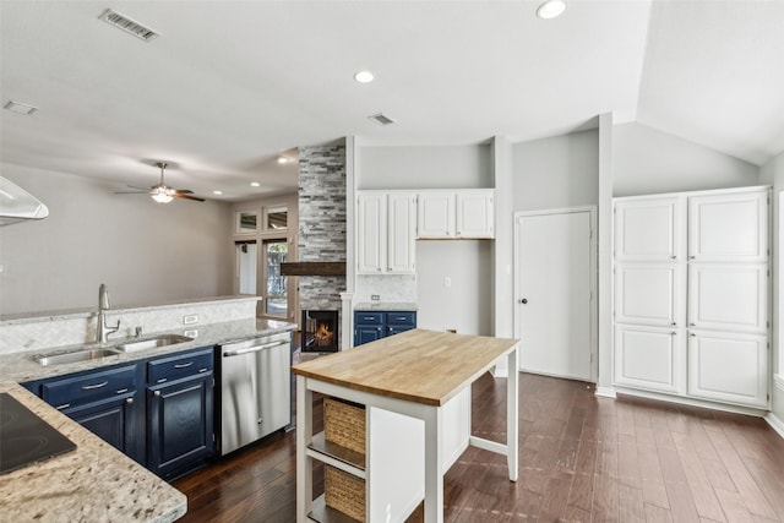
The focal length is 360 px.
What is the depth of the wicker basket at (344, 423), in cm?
189.4
